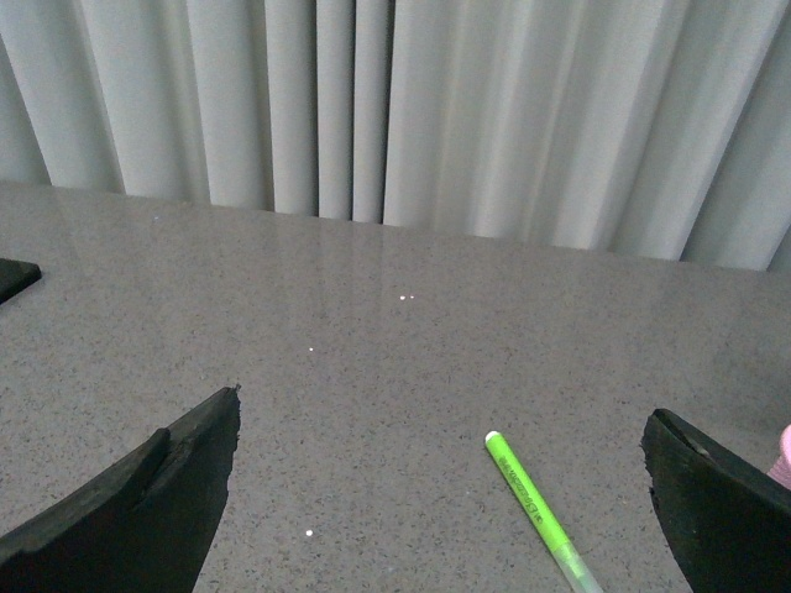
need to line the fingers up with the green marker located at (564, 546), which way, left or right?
Right.
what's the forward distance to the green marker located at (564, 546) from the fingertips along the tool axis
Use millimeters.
Roughly 114 mm.
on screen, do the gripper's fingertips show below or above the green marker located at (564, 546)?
Above.
